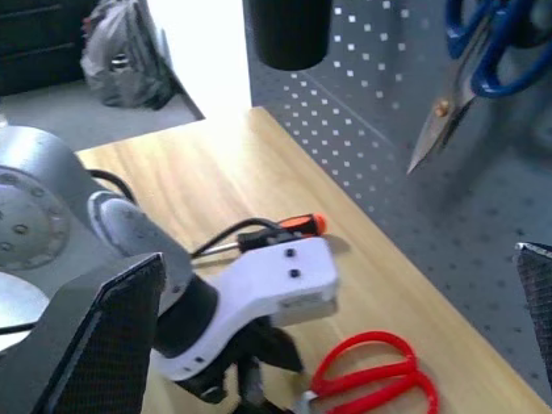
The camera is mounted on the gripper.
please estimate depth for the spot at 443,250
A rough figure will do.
42 cm
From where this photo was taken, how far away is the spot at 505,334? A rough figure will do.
37 cm
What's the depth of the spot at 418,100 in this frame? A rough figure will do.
38 cm
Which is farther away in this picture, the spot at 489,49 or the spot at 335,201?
the spot at 335,201
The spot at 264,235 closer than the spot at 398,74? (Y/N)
N
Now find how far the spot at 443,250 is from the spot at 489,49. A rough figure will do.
19 cm
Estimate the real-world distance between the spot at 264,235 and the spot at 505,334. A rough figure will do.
22 cm
